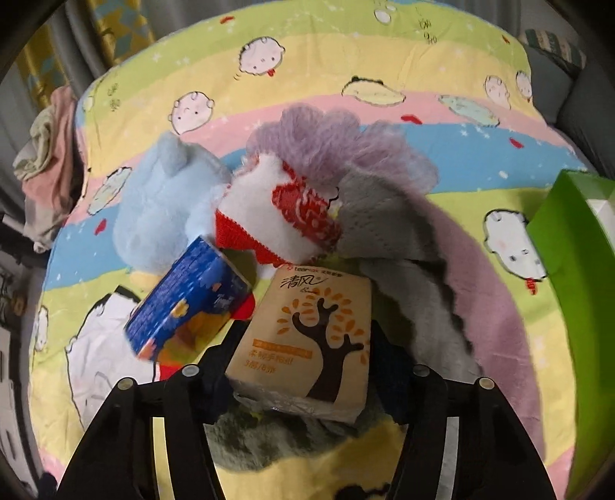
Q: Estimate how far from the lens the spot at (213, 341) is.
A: 13.8 cm
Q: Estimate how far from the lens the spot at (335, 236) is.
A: 11.8 cm
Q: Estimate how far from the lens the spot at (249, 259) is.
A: 16.3 cm
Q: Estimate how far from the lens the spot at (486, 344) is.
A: 9.3 cm
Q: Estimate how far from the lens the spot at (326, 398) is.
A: 7.1 cm
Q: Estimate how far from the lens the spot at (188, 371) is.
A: 7.2 cm
